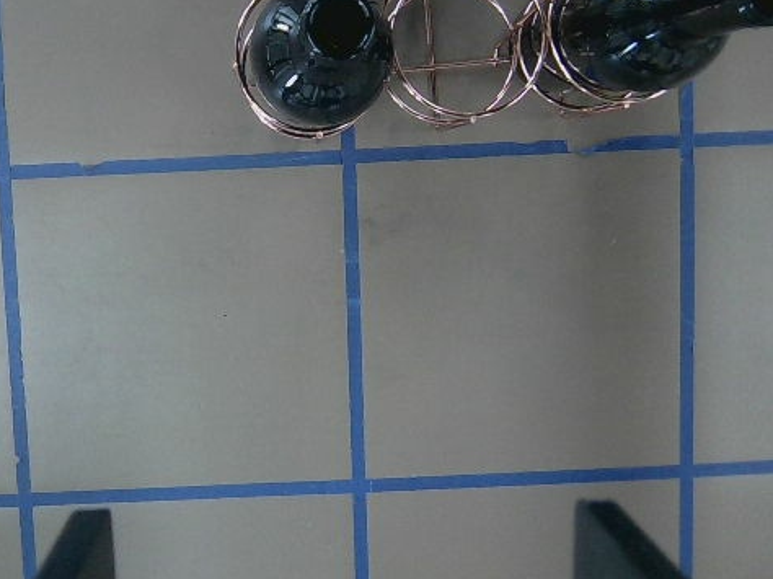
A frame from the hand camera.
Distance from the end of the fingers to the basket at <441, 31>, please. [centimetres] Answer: 42.7 centimetres
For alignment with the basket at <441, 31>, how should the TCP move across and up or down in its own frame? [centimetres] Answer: 9.7 centimetres right and 17.0 centimetres up
